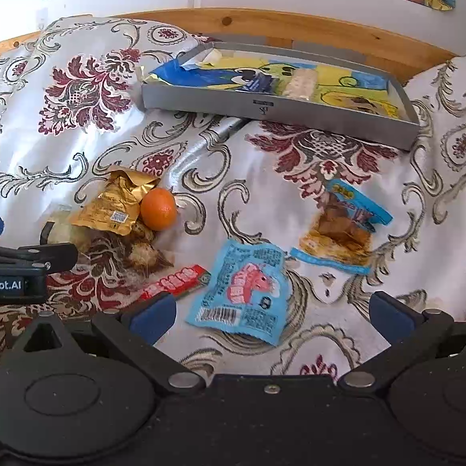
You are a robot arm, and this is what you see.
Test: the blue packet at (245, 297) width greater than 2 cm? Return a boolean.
True
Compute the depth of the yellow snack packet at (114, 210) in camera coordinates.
~24 cm.
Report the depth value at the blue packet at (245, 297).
~20 cm.
